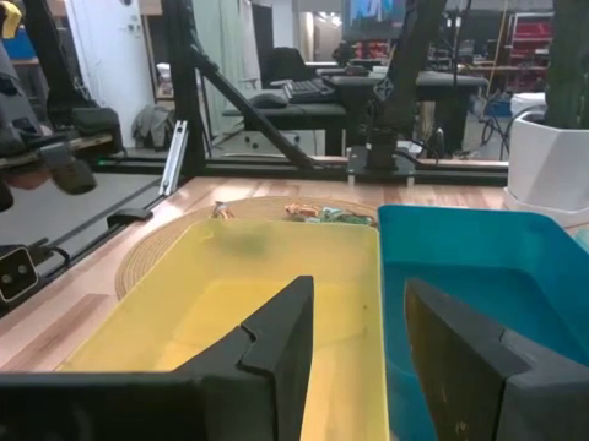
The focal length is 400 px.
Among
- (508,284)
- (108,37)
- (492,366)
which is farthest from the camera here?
(108,37)

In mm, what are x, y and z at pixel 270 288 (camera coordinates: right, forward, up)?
(-25, 427, -73)

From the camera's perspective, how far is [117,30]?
12.344ft

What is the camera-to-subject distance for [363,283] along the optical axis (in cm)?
41.6

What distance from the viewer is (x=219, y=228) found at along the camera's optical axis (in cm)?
42.2

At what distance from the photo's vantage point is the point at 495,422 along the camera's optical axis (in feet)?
0.19

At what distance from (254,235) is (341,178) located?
372 millimetres

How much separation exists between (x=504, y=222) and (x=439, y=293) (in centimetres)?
39.0

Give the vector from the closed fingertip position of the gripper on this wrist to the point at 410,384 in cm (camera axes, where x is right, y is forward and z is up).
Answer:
(5.0, 11.9, -7.7)

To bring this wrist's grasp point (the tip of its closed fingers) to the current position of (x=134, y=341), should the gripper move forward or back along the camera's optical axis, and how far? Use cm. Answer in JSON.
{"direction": "forward", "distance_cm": 20.5}

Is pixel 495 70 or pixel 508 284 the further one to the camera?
pixel 495 70

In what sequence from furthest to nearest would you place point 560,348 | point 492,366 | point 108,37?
1. point 108,37
2. point 560,348
3. point 492,366

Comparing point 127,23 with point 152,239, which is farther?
point 127,23

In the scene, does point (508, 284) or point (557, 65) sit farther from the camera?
point (557, 65)

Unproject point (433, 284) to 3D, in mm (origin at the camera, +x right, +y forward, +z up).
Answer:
(150, 419, -69)

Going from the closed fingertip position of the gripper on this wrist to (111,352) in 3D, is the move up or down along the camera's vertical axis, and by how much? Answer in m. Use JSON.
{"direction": "down", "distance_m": 0.073}

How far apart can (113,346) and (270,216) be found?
34.2 centimetres

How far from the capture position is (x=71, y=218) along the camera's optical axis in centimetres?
65.1

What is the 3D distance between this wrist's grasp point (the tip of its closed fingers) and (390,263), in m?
0.36

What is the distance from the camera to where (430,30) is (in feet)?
1.86

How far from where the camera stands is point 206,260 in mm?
433

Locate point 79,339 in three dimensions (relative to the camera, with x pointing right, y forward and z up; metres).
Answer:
(-0.190, 0.364, -0.106)

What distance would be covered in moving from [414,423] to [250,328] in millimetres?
212

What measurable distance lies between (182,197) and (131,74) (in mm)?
3856

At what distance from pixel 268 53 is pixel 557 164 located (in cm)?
373.4

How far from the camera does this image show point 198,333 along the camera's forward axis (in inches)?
14.43

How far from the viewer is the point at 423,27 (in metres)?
0.57
